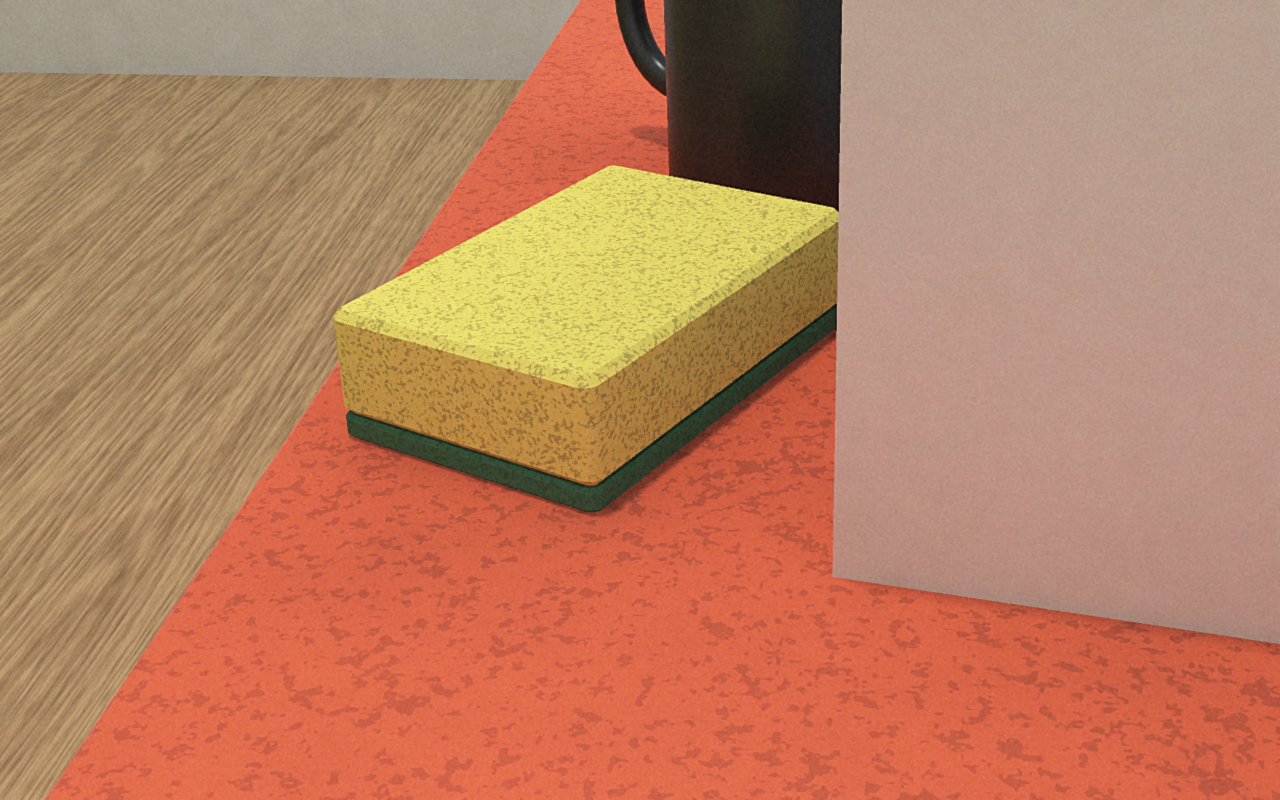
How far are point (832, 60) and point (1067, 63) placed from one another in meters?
0.212

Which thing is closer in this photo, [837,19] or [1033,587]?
[1033,587]

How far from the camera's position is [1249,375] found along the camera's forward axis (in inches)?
11.59

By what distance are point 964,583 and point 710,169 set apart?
0.212 meters

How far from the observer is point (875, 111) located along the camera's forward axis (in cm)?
29.5

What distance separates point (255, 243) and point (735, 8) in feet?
6.582

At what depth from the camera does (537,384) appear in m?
0.358

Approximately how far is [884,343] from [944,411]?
0.056 feet

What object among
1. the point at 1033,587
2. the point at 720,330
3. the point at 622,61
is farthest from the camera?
the point at 622,61

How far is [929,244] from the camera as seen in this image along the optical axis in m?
0.303

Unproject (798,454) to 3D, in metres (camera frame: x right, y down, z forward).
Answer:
(0.035, 0.012, 0.385)

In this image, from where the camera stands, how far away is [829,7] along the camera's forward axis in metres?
0.480

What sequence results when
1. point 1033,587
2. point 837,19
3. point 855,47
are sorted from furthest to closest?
point 837,19, point 1033,587, point 855,47

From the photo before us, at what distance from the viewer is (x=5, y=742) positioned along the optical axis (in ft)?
4.692

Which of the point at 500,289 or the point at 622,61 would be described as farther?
the point at 622,61

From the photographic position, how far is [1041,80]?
0.283 m

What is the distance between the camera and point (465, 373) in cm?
36.9

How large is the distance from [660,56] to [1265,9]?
12.43 inches

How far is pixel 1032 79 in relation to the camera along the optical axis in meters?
0.284

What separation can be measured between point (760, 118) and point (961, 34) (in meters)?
0.214

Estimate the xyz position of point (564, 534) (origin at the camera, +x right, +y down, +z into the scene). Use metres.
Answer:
(-0.016, 0.028, 0.359)

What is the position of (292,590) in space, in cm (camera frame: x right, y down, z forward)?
(-6.9, 3.8, 34.3)
